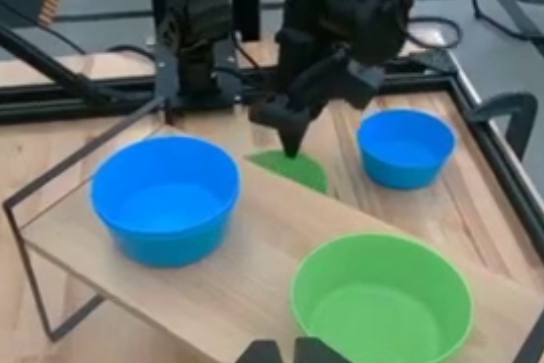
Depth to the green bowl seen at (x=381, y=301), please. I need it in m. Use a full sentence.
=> From the viewpoint of this photo, the green bowl seen at (x=381, y=301) is 0.475 m away.
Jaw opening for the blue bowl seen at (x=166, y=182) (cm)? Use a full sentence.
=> The width across the blue bowl seen at (x=166, y=182) works out to 11.8 cm.
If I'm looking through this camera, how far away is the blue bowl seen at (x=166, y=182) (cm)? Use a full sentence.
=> From where the picture was taken, the blue bowl seen at (x=166, y=182) is about 58.4 cm away.
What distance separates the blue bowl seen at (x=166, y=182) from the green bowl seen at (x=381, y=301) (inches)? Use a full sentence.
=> The vector from the blue bowl seen at (x=166, y=182) to the green bowl seen at (x=381, y=301) has a length of 8.7 in.
